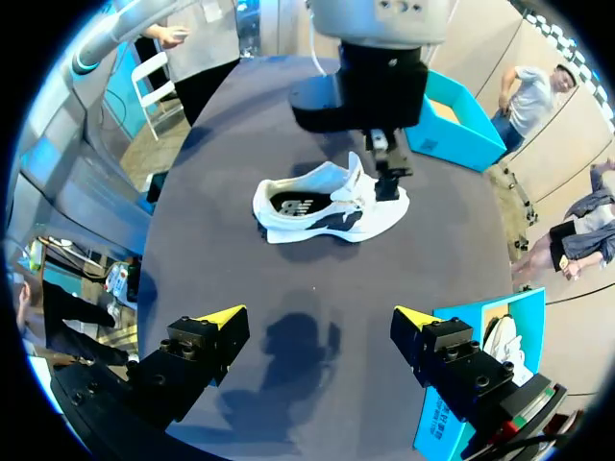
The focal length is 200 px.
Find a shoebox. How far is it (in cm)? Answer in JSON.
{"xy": [455, 132], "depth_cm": 37.7}
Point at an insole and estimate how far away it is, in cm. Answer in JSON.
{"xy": [291, 204], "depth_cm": 35.3}
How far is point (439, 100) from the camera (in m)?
0.595
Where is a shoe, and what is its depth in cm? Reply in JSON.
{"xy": [353, 215], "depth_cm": 33.2}
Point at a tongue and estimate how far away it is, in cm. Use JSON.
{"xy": [349, 191], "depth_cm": 30.5}
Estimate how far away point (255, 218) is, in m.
0.383
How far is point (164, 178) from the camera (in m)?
0.830
